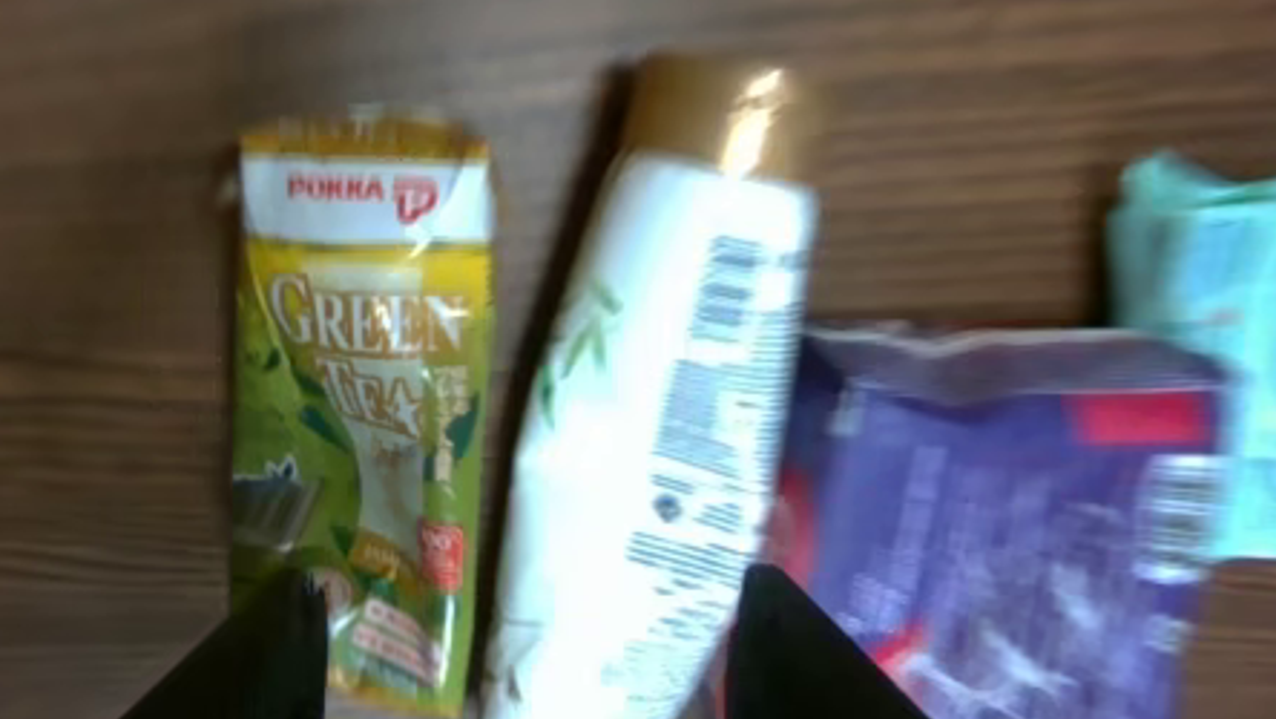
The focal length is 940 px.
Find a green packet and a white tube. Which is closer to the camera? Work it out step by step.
Green packet: pixel (366, 415), depth ≈ 20.4 cm
White tube: pixel (653, 458), depth ≈ 23.3 cm
Comparison: 20.4 < 23.3
Closer to the camera: green packet
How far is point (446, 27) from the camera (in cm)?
24.1
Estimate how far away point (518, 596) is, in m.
0.234
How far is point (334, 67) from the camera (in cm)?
23.7
